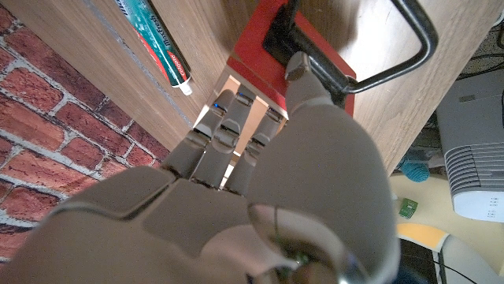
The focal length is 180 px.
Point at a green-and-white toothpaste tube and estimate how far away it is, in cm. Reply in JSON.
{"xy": [155, 38], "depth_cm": 24.3}
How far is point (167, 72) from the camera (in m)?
0.272
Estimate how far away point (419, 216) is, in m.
1.417
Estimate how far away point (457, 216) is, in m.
1.226
